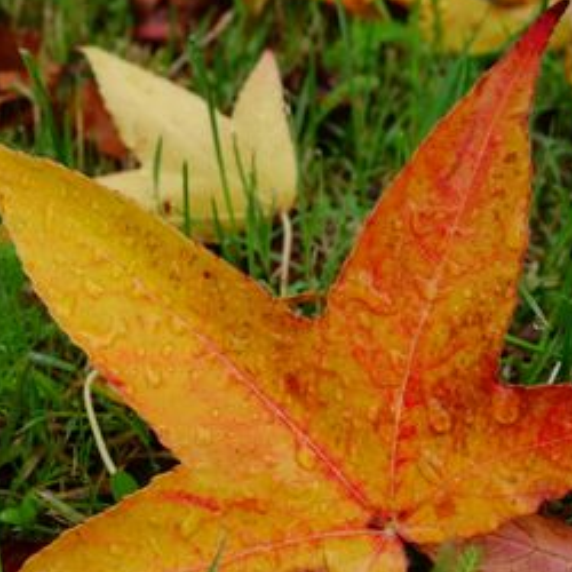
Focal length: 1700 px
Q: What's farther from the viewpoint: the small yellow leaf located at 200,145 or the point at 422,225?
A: The small yellow leaf located at 200,145.
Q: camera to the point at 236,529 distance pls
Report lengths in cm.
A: 25.6 cm.
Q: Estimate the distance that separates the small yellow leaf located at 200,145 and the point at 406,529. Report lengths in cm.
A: 11.9 cm.
